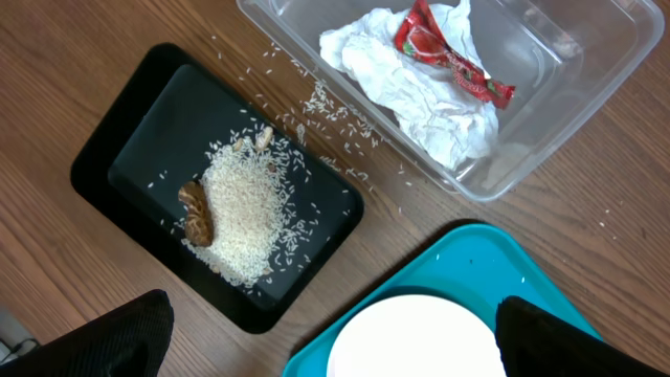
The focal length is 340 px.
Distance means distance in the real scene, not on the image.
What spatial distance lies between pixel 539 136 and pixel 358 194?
177 millimetres

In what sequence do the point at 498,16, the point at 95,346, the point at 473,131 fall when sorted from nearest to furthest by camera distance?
the point at 95,346, the point at 473,131, the point at 498,16

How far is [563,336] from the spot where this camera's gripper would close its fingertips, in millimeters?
54

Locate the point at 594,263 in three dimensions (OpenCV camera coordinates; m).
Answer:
(0.264, 0.075, 0.347)

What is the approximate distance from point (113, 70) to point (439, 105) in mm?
359

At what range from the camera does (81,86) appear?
15.22 inches

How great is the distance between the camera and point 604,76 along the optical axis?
0.925ft

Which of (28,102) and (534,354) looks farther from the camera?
(28,102)

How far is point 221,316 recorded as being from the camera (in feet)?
1.267

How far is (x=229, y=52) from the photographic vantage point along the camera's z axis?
36.9 centimetres

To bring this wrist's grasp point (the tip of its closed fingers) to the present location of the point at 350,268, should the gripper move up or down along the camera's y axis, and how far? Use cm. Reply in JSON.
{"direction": "down", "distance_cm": 5.1}

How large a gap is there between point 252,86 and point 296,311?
0.252 metres

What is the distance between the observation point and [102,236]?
39.4 cm

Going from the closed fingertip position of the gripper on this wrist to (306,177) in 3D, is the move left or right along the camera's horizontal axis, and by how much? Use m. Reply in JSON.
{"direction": "left", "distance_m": 0.033}

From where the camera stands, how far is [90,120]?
0.388 meters

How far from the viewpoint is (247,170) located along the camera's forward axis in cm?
37.1

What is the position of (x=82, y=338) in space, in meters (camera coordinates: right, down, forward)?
(-0.049, 0.029, 0.065)

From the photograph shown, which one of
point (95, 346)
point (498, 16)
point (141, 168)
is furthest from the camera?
point (141, 168)

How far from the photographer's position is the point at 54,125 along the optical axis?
39.2 cm

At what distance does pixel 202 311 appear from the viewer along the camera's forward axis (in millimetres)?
388

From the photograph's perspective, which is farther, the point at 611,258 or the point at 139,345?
the point at 611,258

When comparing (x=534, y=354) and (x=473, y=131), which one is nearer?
(x=534, y=354)

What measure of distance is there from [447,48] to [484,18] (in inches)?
2.88

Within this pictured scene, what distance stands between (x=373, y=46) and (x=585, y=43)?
0.687 ft

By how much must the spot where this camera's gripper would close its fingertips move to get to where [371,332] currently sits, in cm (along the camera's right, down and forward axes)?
(3.7, 11.9, 26.9)

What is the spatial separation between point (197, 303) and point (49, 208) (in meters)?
0.210

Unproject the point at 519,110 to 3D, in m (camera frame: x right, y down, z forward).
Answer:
(0.186, -0.082, 0.345)
